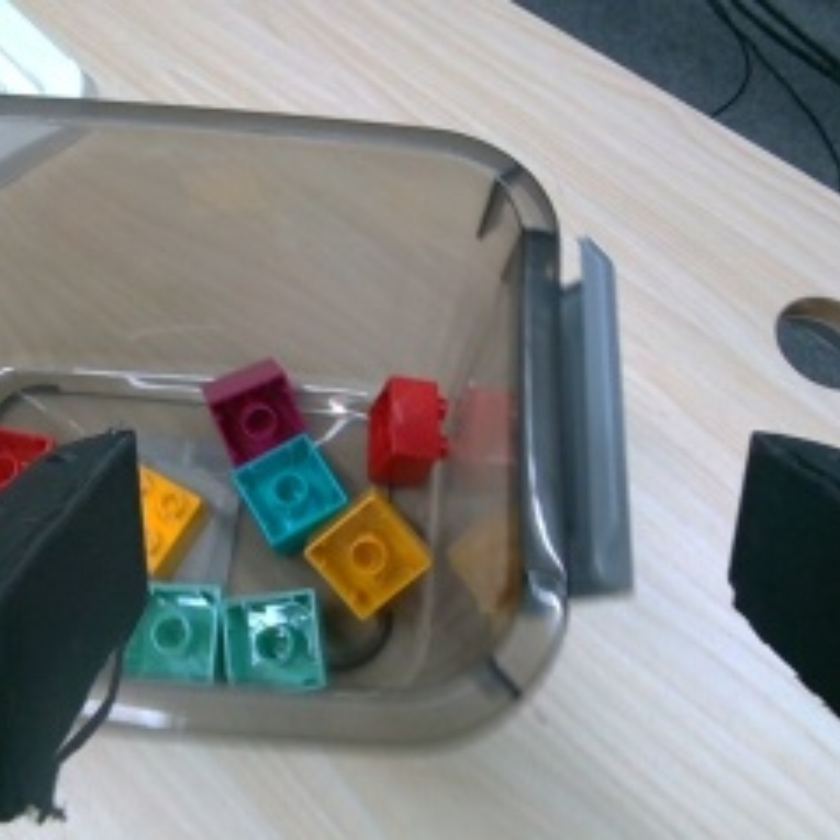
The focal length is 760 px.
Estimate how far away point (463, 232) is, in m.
0.233
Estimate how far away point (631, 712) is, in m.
0.273
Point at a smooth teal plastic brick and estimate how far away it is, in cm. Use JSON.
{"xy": [271, 621], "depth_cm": 26.2}
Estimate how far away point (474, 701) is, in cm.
15.0
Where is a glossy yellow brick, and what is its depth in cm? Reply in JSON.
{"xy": [369, 554], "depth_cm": 26.7}
